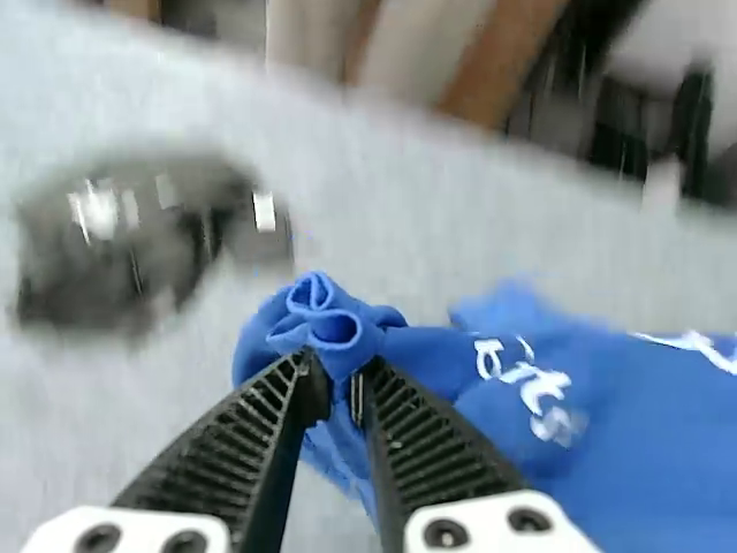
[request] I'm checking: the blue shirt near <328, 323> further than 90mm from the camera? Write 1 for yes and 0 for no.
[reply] 1
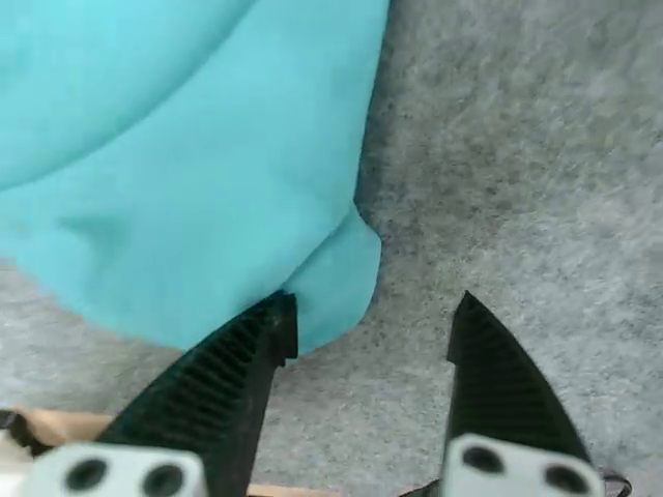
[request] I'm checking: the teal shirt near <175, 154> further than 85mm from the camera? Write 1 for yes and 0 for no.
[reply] 1
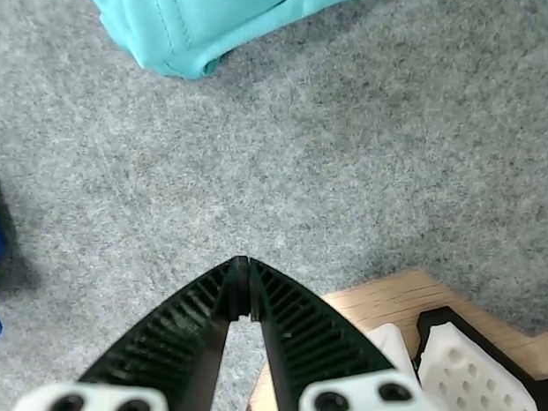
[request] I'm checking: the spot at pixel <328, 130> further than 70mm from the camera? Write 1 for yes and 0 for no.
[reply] 1
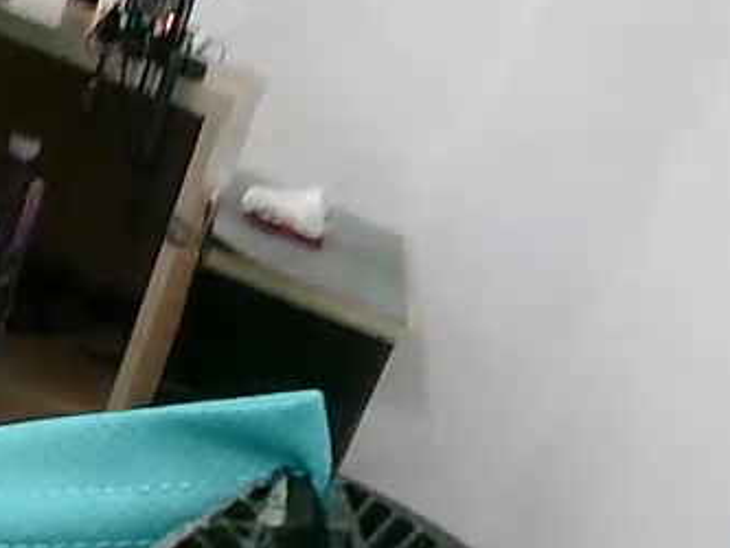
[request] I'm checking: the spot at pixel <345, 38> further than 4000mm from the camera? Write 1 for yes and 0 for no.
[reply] 0
